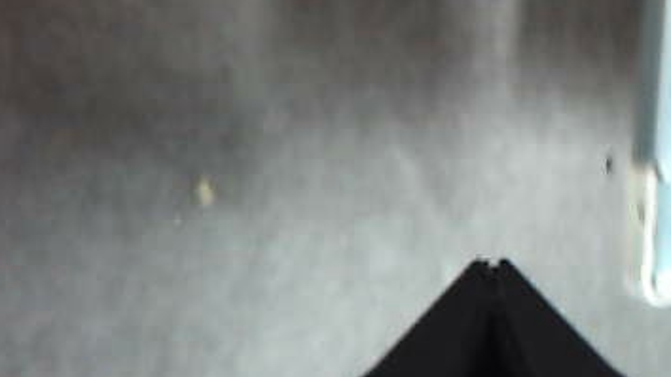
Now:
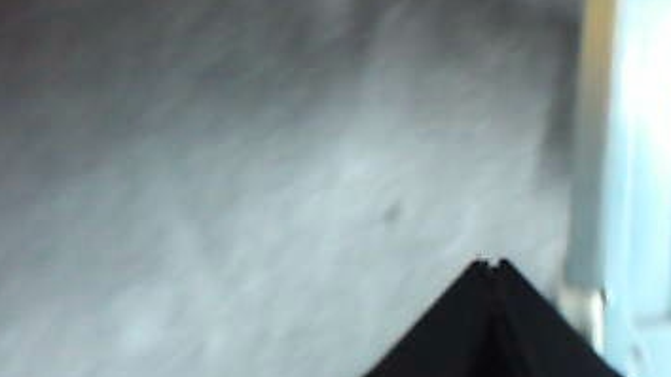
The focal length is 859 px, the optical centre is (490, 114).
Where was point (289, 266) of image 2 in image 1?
[511, 207]
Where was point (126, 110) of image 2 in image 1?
[353, 63]
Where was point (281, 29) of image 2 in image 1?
out of view
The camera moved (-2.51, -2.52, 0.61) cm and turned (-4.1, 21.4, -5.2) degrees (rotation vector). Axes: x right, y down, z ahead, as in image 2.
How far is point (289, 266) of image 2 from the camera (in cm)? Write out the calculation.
Match in image 1: (511, 207)
Lens distortion: small
With the camera's turn undone = (511, 207) rotated by (4.1, -21.4, 5.2) degrees = (172, 135)
Parallax in y = 135 - 266 = -131 px
Pixels from centre = 135 - 114 = 21 px
Depth = (focal length · move down - pixels from centre · move ahead) / parallax = (859 · (-2.52) - 21 · 0.61) / (-131) = (-2164.68 - 12.81) / (-131) = -2177.49 / (-131) = 16.6 cm
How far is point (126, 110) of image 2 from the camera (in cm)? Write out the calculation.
Match in image 1: (353, 63)
Lens distortion: small
With the camera's turn undone = (353, 63) rotated by (4.1, -21.4, 5.2) degrees = (-8, -42)
Parallax in y = -42 - 110 = -152 px
Pixels from centre = -42 - 114 = -156 px
Depth = (focal length · move down - pixels from centre · move ahead) / parallax = (859 · (-2.52) - (-156) · 0.61) / (-152) = (-2164.68 - (-95.16)) / (-152) = -2069.52 / (-152) = 13.6 cm
